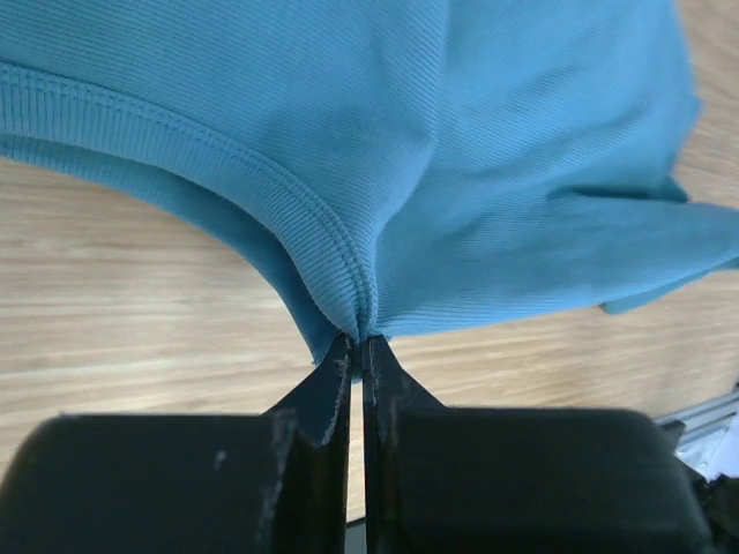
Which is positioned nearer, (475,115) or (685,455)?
(475,115)

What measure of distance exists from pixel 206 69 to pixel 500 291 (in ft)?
0.50

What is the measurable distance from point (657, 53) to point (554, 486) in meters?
0.29

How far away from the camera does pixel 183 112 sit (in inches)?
5.56

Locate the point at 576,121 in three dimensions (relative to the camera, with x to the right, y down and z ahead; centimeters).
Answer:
(10.5, -8.0, 22.8)

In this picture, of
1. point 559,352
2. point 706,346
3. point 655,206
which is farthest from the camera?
point 706,346

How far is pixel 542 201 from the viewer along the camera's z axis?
252mm

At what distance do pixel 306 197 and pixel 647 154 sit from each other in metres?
0.24

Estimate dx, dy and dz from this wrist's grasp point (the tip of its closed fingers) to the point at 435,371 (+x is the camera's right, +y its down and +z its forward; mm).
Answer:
(45, 39, 137)

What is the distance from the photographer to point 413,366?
0.898ft

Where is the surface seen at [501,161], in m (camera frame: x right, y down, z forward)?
(0.064, -0.058, 0.221)

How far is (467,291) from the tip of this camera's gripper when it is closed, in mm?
74

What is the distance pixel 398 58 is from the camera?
0.16m

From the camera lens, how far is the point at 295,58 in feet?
0.49

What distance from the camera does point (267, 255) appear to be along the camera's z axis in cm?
16.3

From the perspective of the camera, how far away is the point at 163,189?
0.16m

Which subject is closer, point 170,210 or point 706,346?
point 170,210

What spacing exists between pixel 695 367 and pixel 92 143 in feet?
2.06

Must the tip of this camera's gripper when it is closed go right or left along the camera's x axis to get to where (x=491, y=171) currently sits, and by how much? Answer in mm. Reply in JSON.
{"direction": "right", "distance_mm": 63}

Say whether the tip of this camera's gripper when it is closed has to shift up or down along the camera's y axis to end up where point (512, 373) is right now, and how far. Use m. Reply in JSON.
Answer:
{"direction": "down", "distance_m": 0.051}

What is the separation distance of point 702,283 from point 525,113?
356mm

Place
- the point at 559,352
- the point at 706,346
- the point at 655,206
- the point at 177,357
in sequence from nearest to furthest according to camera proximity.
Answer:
the point at 177,357
the point at 655,206
the point at 559,352
the point at 706,346

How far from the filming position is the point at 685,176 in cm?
34.8

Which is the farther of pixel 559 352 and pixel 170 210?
pixel 559 352

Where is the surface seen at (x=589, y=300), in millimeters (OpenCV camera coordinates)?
(115, 11, 237)

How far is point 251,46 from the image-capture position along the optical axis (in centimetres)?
14.2

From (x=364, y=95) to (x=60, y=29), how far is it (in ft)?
0.30
